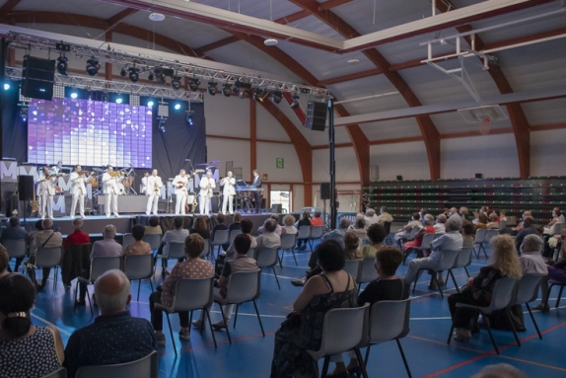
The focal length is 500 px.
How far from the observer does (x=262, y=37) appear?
18759 mm

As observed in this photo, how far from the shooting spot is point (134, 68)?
45.3ft

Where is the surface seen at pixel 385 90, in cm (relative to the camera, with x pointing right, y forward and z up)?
(412, 2079, 401)

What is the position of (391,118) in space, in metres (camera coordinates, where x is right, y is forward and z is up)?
(4.45, 21.00, 2.87)

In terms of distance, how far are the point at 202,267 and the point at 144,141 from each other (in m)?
14.9

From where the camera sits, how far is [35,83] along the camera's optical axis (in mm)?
11692

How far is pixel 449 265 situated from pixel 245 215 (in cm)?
905

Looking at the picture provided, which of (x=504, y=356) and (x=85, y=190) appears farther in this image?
(x=85, y=190)

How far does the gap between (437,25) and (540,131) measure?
9178 mm

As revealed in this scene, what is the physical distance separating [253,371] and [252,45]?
17.5 m

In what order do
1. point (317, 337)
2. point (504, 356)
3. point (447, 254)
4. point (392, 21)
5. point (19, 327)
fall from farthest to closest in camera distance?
1. point (392, 21)
2. point (447, 254)
3. point (504, 356)
4. point (317, 337)
5. point (19, 327)

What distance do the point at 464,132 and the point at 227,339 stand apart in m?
18.2

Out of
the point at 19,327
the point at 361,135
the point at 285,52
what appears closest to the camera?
the point at 19,327

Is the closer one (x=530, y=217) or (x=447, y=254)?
(x=447, y=254)

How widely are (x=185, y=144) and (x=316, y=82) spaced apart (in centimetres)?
620

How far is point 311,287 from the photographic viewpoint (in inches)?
145

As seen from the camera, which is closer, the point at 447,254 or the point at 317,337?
the point at 317,337

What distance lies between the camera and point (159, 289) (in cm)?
513

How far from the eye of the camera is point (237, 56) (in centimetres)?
2091

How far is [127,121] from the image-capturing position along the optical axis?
18.4 meters

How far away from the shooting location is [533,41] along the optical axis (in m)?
13.7

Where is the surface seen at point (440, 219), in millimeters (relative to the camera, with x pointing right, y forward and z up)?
(3151, 10280, -623)

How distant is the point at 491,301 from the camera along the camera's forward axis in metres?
4.96
